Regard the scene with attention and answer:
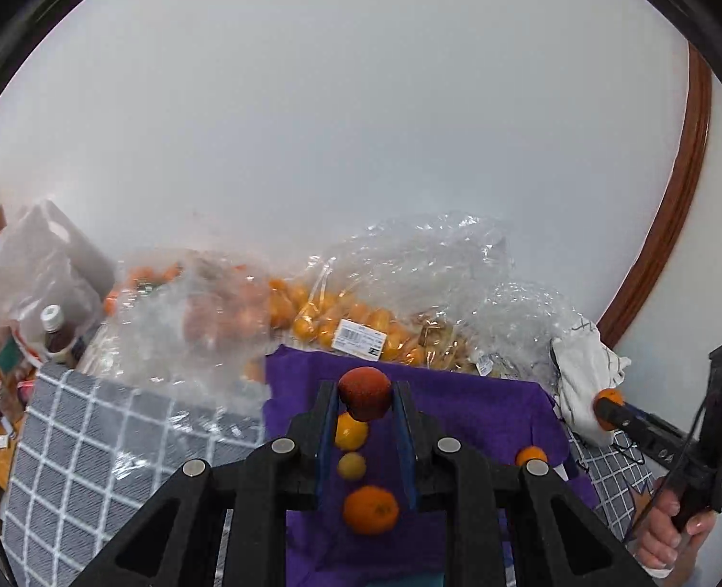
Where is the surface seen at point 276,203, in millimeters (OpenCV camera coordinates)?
(-107, -115, 350)

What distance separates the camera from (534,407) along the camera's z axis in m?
0.331

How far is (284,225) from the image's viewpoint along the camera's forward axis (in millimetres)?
366

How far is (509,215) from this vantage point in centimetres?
39.7

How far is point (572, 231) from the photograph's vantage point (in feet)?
1.379

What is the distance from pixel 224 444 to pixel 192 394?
5.2 cm

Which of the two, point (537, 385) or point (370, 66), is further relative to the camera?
point (537, 385)

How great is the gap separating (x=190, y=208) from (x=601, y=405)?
511 millimetres

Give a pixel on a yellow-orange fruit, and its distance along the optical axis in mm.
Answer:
[351, 433], 229 mm

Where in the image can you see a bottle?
[56,330]

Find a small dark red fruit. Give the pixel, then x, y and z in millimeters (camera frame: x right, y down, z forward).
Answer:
[365,393], at (2, 38, 108)

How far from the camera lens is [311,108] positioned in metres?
0.293

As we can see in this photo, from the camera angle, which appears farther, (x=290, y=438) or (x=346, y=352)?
(x=346, y=352)

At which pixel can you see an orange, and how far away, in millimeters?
(370, 509), 169 millimeters

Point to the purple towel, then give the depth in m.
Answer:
(470, 413), 0.315 m

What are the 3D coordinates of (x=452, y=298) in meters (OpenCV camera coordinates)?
(0.129, 0.006, 0.400)

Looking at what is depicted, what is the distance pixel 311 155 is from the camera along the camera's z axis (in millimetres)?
325

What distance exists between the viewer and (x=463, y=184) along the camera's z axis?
1.196 feet

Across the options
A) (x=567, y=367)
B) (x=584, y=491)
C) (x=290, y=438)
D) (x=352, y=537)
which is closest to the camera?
(x=290, y=438)

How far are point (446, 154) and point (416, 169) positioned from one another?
0.045 meters

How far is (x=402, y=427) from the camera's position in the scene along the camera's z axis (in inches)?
3.38

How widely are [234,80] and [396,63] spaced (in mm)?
191
